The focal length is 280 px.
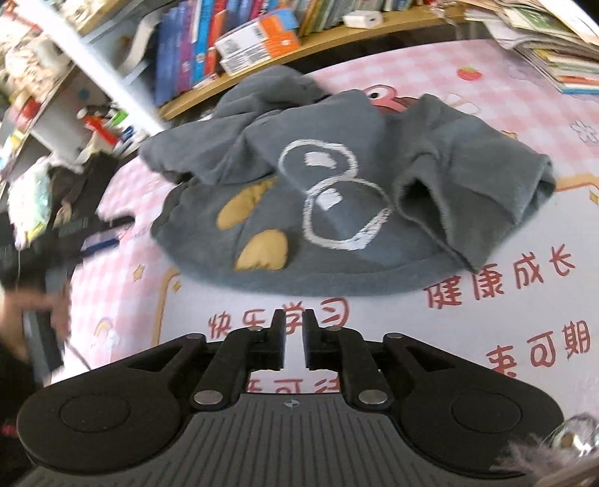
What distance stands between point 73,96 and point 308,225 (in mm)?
989

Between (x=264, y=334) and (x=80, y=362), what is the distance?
438 millimetres

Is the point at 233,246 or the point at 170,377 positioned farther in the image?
the point at 233,246

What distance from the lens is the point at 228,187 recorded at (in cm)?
31.5

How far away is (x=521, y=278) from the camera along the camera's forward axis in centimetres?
15.3

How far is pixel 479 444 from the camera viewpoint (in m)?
0.034

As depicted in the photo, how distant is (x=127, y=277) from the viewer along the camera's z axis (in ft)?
1.180

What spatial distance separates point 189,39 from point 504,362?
662 mm

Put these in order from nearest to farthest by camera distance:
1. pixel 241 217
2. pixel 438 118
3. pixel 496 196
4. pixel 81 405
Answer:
pixel 81 405, pixel 496 196, pixel 438 118, pixel 241 217

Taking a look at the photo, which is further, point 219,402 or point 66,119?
point 66,119

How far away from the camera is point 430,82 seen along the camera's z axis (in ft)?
0.926

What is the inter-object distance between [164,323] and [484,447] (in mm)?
309

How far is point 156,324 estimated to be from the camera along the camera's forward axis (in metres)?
0.291

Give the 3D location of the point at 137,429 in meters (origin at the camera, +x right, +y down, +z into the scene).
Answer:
(-0.030, 0.036, 0.041)

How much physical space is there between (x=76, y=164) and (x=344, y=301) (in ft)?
2.609

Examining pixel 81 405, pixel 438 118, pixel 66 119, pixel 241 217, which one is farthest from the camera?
pixel 66 119

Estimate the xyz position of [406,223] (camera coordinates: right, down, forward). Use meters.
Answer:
(0.092, -0.021, 0.205)

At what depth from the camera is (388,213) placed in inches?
8.40

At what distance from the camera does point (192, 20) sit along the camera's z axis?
1.241 feet

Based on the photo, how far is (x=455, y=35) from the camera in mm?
314

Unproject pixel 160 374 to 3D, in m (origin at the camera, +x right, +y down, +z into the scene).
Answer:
(-0.033, 0.032, 0.061)

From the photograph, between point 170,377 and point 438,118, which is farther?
point 438,118

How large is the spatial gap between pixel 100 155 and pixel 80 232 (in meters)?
0.533
